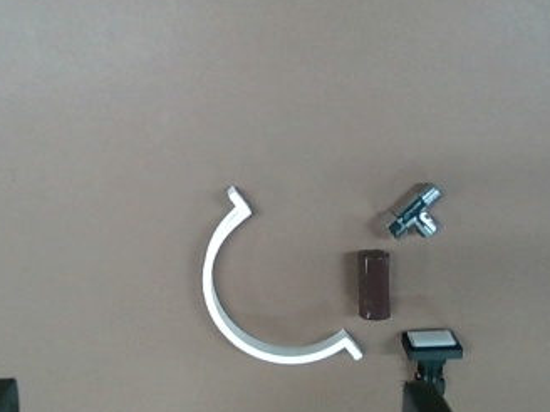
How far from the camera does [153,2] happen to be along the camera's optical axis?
0.572 metres

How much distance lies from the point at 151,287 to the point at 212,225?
84mm

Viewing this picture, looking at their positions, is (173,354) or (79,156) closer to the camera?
(79,156)

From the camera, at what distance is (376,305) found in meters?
0.608

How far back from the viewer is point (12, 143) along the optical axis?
59.1 cm

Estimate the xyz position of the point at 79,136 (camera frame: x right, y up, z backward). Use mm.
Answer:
(-181, 65, -592)

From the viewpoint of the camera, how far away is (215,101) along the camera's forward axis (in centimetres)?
59.2

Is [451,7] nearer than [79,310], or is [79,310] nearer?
[451,7]

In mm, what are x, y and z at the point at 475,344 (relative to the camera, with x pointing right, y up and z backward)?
(195, -134, -647)

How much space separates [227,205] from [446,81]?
23.3 cm

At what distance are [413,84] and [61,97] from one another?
1.061ft

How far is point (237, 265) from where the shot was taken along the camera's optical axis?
621 millimetres

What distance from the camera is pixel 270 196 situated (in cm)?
61.1

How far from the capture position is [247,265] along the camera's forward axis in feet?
2.040

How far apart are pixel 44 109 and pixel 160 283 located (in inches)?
7.69

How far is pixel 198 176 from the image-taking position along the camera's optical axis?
1.981ft

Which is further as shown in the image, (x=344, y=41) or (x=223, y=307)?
(x=223, y=307)

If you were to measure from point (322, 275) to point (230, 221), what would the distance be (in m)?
0.104

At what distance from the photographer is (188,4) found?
1.884ft

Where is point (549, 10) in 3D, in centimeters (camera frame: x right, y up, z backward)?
(24.9, 17.8, -59.0)

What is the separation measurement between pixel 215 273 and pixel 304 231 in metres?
0.093
